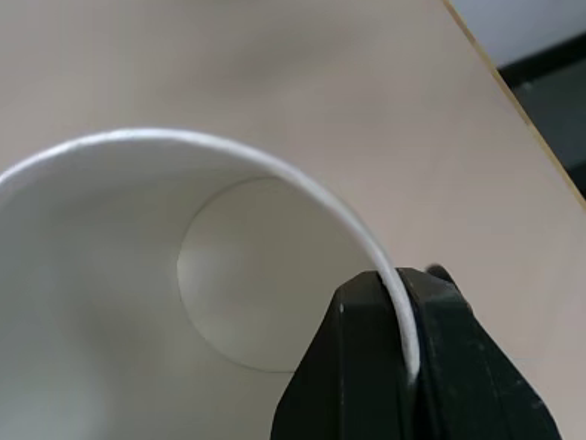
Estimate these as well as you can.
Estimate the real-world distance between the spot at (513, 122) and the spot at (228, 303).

about 25.9 cm

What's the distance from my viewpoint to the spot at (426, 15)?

about 40.3 cm

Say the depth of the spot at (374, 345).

about 6.7 cm

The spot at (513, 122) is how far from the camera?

about 34.4 cm

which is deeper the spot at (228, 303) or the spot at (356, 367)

the spot at (228, 303)

